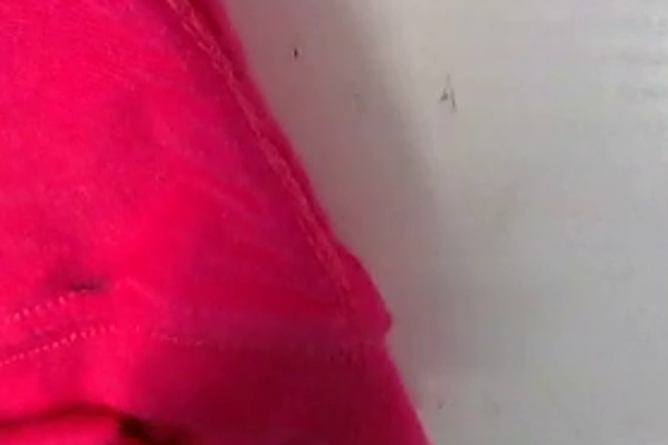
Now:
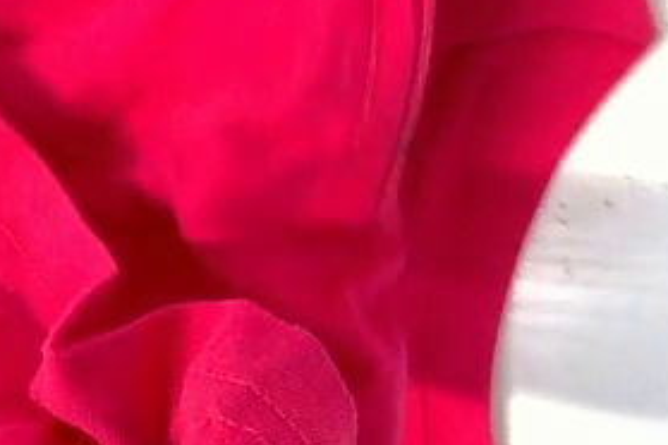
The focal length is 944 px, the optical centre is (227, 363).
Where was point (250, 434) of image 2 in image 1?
moved
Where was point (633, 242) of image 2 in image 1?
out of view
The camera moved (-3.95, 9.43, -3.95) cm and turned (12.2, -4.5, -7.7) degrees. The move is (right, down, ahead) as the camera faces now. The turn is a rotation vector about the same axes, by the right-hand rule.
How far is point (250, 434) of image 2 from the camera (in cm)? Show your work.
Same point in image 1: it moved, so can't triangulate
Depth ≈ 13.4 cm
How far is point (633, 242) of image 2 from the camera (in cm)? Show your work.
Same point in image 1: out of view, so can't triangulate
Depth ≈ 18.3 cm
